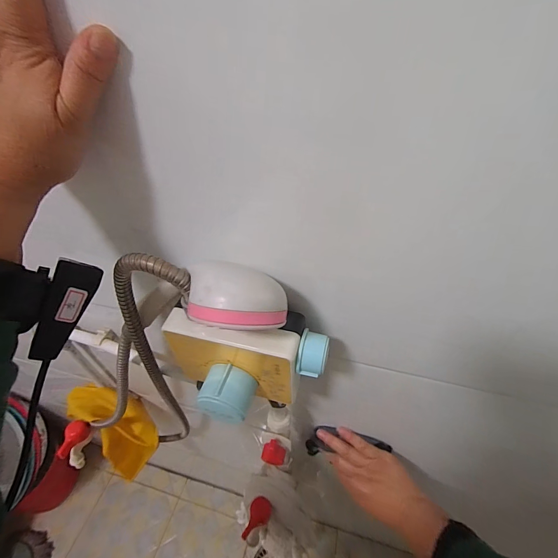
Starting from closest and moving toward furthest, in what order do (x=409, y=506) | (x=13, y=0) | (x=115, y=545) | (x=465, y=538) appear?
(x=13, y=0) < (x=465, y=538) < (x=409, y=506) < (x=115, y=545)

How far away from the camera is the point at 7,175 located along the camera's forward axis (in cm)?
17.4

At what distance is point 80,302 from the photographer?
222mm

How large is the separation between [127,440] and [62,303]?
0.48 m

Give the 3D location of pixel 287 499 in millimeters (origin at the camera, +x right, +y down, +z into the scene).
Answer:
(13, 340, 478)

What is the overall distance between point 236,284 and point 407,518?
39.7 centimetres

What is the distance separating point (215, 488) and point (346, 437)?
96.4 centimetres

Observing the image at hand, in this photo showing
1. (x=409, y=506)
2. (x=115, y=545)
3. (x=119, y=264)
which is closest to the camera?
(x=119, y=264)

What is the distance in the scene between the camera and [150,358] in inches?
13.94

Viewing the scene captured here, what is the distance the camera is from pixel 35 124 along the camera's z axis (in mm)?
170

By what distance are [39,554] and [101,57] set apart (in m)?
1.45

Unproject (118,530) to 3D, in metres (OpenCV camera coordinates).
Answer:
(-0.541, 0.847, 1.046)

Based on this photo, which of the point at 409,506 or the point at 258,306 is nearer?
the point at 258,306

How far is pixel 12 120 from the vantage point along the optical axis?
0.548 ft

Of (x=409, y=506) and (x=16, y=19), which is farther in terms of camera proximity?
(x=409, y=506)

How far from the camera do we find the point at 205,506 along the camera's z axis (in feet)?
3.66

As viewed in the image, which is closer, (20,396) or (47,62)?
(47,62)

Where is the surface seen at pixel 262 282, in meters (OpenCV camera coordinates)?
(-0.013, 0.002, 0.240)

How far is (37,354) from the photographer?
0.699 ft

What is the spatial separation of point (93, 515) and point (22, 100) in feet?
4.55

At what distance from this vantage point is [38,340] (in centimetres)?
21.0

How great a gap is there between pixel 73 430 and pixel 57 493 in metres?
0.88

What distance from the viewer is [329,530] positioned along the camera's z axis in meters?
1.05
